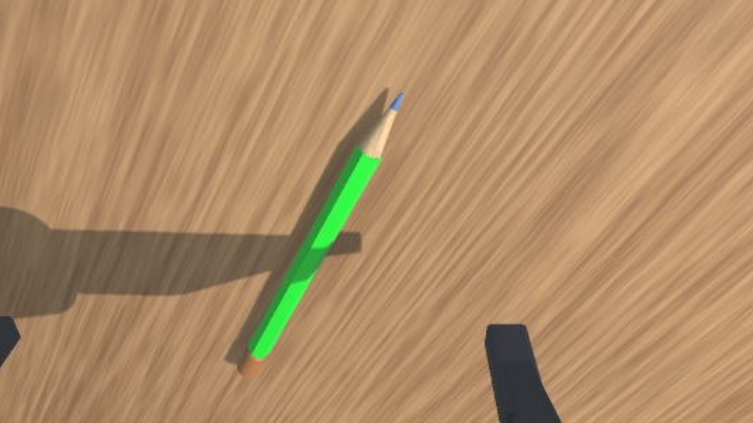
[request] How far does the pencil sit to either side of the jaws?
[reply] 12 mm to the right
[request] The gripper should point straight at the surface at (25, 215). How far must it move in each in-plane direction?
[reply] 74 mm to the left, then 1 mm up
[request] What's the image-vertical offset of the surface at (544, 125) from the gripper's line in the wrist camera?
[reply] 32 mm up
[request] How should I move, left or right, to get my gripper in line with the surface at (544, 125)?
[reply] Right
